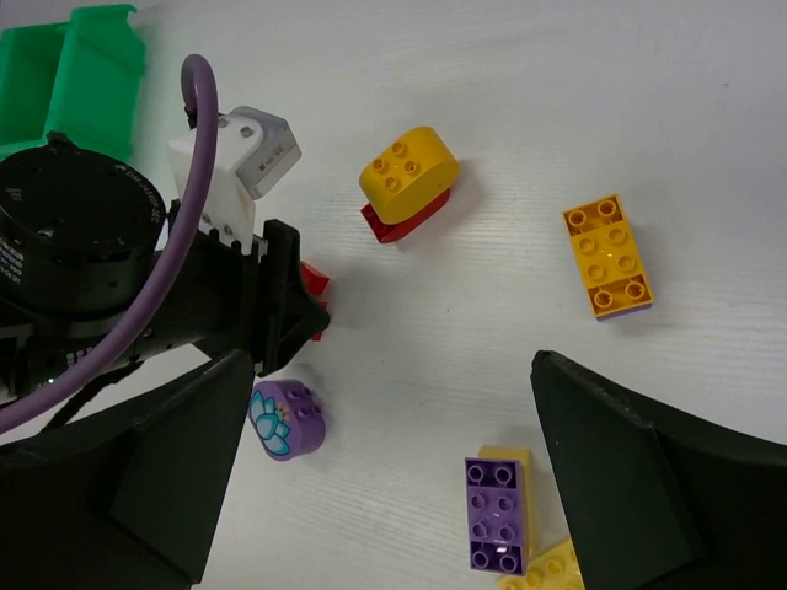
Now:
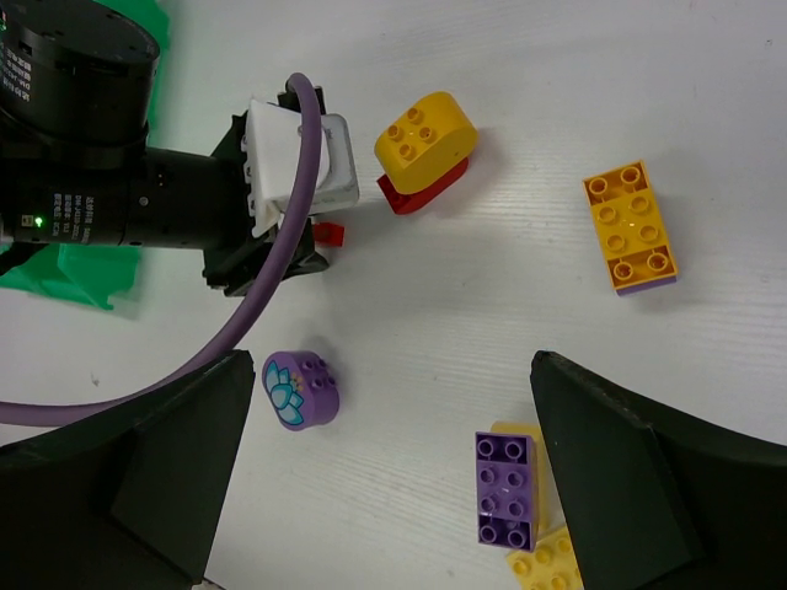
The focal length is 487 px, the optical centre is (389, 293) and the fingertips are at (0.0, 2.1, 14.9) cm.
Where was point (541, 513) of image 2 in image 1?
[531, 536]
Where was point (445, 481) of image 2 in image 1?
[434, 507]
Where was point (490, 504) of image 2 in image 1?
[481, 530]
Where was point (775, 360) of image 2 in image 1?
[744, 381]
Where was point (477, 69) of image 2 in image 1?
[456, 104]
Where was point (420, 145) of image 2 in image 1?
[405, 178]
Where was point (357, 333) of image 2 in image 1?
[341, 361]
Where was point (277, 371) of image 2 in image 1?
[262, 401]
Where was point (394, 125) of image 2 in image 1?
[379, 159]
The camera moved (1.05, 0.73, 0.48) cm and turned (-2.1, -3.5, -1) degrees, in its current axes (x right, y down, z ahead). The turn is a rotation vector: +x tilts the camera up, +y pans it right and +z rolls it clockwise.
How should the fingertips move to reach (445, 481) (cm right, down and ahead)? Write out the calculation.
Match in image 1: (434, 507)
Lens distortion: small
Corrected for the turn = (434, 507) rotated by (2.1, 3.5, 1) degrees = (460, 488)
Disparity in x = 460 - 445 = 15 px
Pixels from centre = 460 - 389 = 71 px
Depth = (focal length × move right - pixels from centre × move ahead) / disparity = (487 × 1.05 - 71 × 0.48) / 15 = (511.35 - 34.08) / 15 = 477.27 / 15 = 31.8 cm
Right of the camera = (x - centre x) × depth / focal length = (445 - 389) × 31.8 / 487 = 3.7 cm
Down from the camera = (y - centre y) × depth / focal length = (481 - 293) × 31.8 / 487 = 12.3 cm
Offset = (right, down, depth) - fingertips = (3.7, 12.3, 31.8) - (0.0, 2.1, 14.9) = (3.7, 10.2, 16.9) cm
Is that point where the fingertips would close? no
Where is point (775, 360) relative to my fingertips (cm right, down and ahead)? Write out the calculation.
Match in image 1: (744, 381)
Lens distortion: small
Corrected for the turn = (744, 381) rotated by (2.1, 3.5, 1) degrees = (788, 373)
Disparity in x = 788 - 775 = 13 px
Pixels from centre = 788 - 389 = 399 px
Depth = (focal length × move right - pixels from centre × move ahead) / disparity = (487 × 1.05 - 399 × 0.48) / 13 = (511.35 - 191.52) / 13 = 319.83 / 13 = 24.6 cm
Right of the camera ≈ 19.9 cm
Down from the camera ≈ 3.5 cm
Offset = (right, down, depth) - fingertips = (19.9, 3.5, 24.6) - (0.0, 2.1, 14.9) = (19.9, 1.4, 9.7) cm
Is that point where the fingertips would close? no
